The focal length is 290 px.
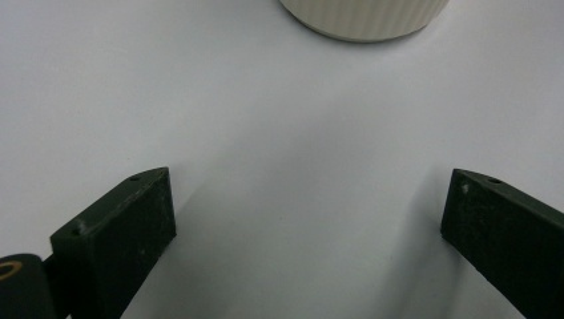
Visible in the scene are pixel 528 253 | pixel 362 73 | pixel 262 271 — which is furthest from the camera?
pixel 362 73

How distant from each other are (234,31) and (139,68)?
0.045 meters

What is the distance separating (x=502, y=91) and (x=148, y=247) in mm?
143

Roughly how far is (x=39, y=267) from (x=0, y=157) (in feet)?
0.297

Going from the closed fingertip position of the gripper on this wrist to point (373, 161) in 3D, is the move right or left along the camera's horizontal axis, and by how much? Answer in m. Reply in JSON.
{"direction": "right", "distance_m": 0.024}

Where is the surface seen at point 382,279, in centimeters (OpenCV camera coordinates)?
(3.2, 3.8, 9.1)

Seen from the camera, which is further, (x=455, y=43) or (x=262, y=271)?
(x=455, y=43)

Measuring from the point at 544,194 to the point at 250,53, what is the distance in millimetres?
125

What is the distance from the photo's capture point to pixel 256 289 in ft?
0.297

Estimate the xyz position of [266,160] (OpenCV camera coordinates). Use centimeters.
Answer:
(-0.6, 0.0, 10.7)

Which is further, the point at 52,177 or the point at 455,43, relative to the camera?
the point at 455,43

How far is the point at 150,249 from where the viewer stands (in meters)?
0.071

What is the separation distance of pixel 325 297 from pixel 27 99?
139 mm

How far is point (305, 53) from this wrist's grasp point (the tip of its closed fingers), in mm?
55

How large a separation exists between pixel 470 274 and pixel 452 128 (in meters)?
0.054

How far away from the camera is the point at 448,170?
106 mm

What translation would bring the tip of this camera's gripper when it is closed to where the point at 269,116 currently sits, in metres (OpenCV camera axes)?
(-0.015, -0.025, 0.001)

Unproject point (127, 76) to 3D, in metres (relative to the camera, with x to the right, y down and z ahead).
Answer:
(-0.066, -0.035, 0.122)

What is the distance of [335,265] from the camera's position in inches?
3.67

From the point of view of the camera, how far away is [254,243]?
9.6cm

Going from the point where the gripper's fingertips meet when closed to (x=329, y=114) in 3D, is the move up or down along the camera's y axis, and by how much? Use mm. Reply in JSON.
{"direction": "up", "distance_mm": 25}

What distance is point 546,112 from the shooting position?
116 mm

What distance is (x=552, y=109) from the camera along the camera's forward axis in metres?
0.116

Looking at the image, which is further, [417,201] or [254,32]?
[254,32]

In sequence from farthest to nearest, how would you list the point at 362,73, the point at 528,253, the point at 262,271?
the point at 362,73 > the point at 262,271 > the point at 528,253

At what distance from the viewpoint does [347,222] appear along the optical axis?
9.8 centimetres

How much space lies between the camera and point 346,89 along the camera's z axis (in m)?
0.119
